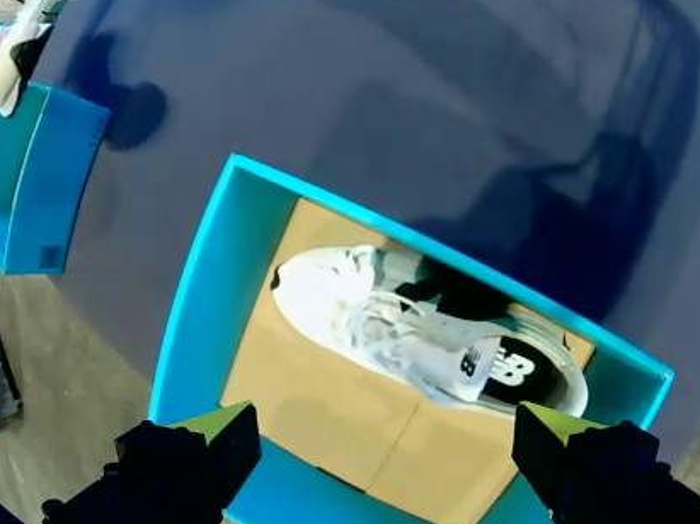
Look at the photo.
Tell me how far into the scene the surface at (x=401, y=497) sits, measured from the camera. Give it in m. Number only.
0.354
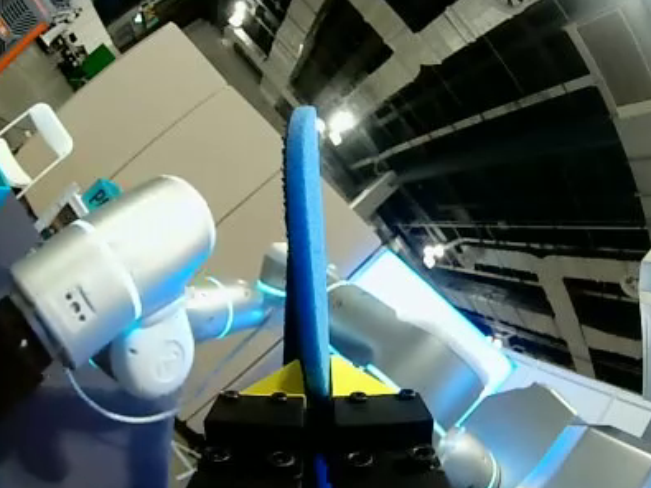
Tell me how far into the scene the surface at (x=365, y=134) sits, measured from the camera. Give it in m. Number only.
7.588
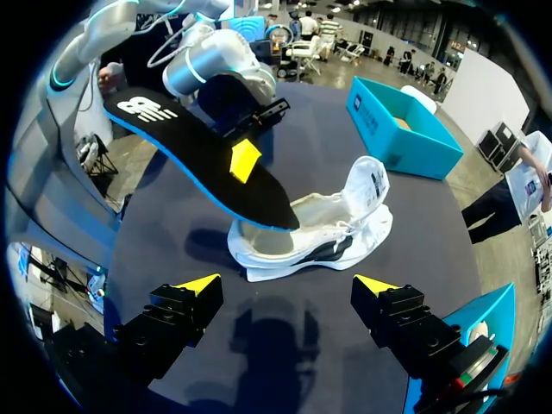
Tell me how far into the scene the surface at (x=332, y=59) sits, measured from the camera. Give it in m. Number only.
3.974
